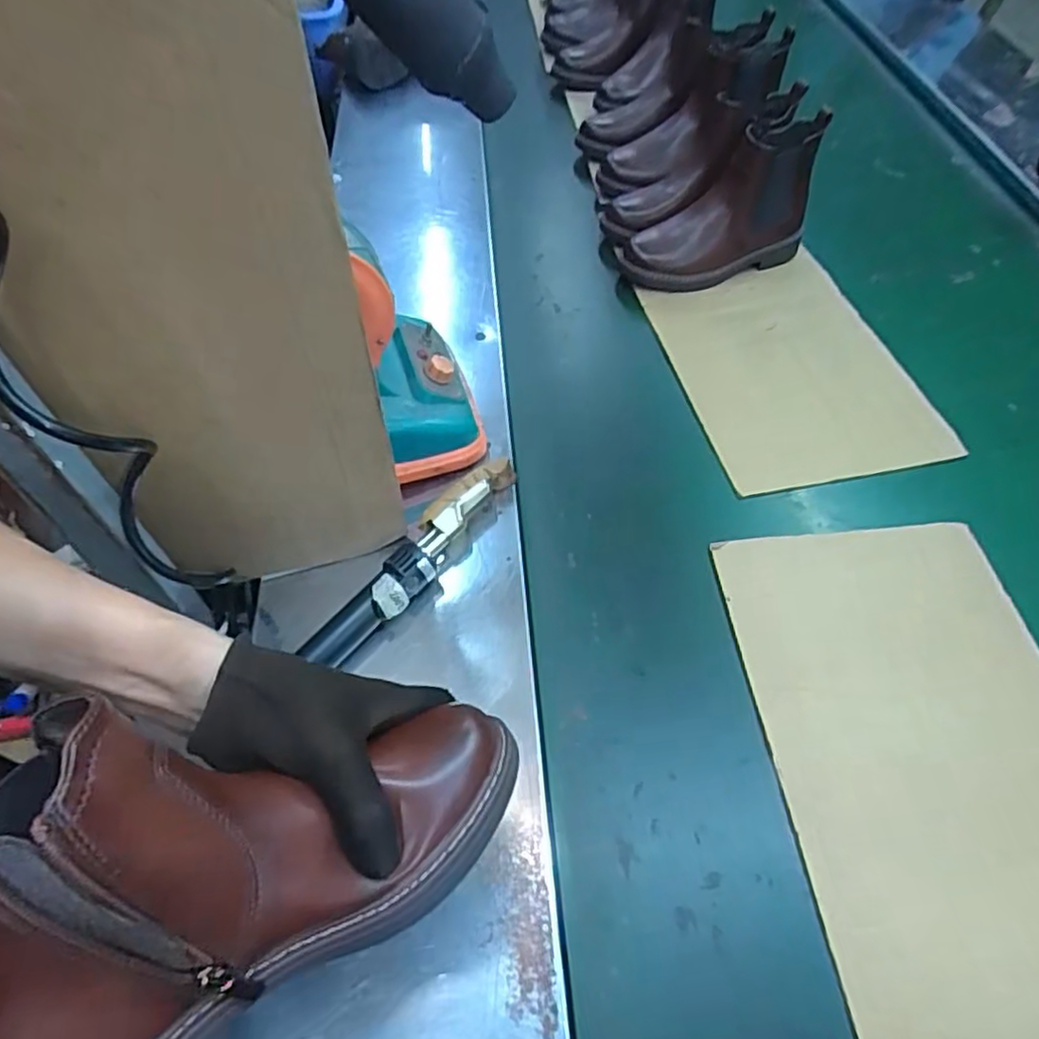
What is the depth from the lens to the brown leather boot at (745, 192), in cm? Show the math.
Edge pixels: (645, 289), (831, 112)
Physical size across the view ≈ 32.2 cm
Size in pixels = √((831 − 645)² + (289 − 112)²) = 257 px
Focal length ≈ 670 px
Distance from the camera = focal length × physical size / size in pixels = 670 × 32.2 / 257 = 83.9 cm
